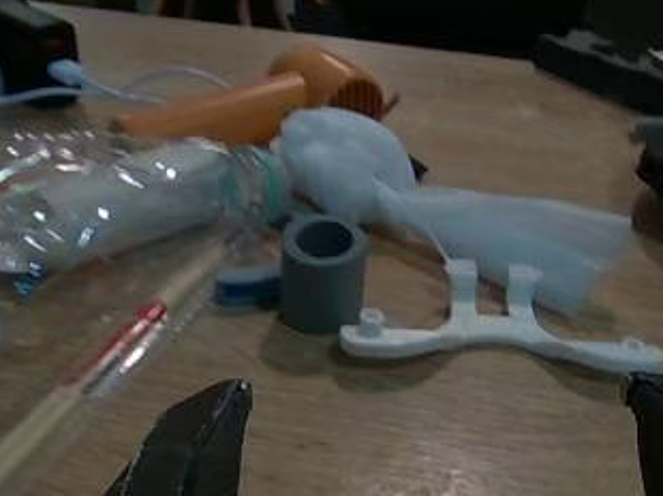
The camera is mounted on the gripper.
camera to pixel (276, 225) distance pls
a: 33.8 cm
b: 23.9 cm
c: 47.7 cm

a: 33.8 cm

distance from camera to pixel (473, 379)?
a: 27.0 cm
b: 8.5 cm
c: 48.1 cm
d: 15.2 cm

a: 27.0 cm

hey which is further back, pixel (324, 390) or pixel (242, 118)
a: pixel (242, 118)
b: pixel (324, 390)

a: pixel (242, 118)

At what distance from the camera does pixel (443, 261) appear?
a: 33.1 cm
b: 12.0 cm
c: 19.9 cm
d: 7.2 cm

a: 33.1 cm

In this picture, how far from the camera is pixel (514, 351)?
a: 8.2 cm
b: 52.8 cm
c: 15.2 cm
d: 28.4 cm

d: 28.4 cm

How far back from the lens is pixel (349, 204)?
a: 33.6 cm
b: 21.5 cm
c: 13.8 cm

a: 33.6 cm

